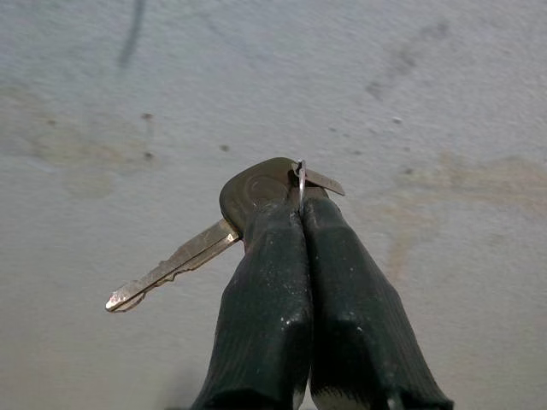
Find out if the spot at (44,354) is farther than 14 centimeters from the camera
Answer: yes
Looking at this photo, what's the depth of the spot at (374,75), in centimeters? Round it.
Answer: approximately 19 centimeters
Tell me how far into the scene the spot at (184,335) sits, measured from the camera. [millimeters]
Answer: approximately 298 millimeters
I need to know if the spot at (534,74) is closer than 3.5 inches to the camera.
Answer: no
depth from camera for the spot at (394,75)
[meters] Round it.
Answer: approximately 0.19 meters
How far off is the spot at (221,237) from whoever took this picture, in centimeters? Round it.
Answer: approximately 11 centimeters
